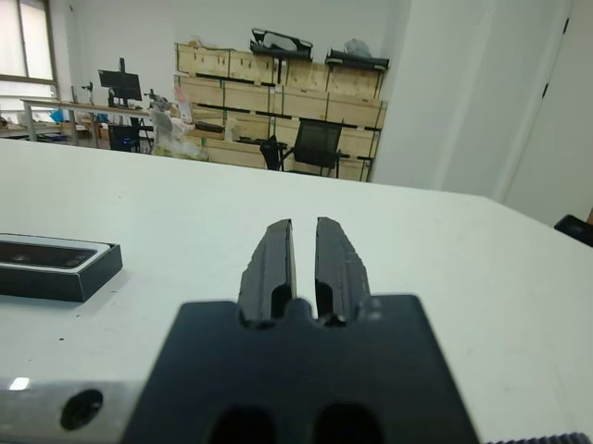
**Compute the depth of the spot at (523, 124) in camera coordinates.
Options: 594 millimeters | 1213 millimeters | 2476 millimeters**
2476 millimeters

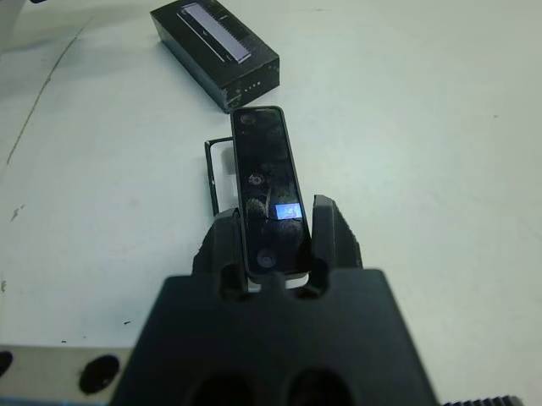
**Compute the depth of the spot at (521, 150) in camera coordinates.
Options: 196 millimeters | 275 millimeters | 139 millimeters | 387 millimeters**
196 millimeters

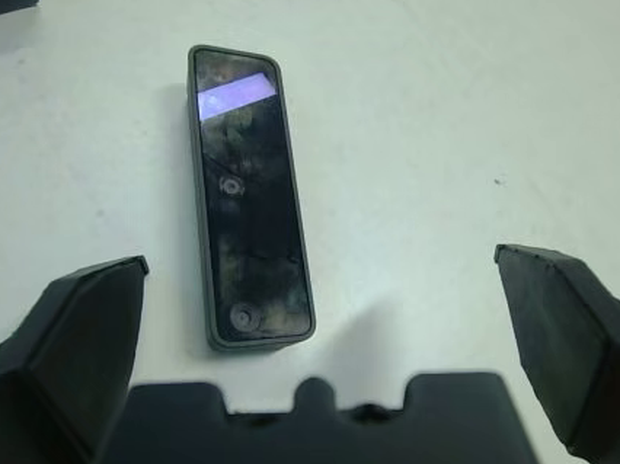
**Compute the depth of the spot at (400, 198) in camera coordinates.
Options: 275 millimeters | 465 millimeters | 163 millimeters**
163 millimeters

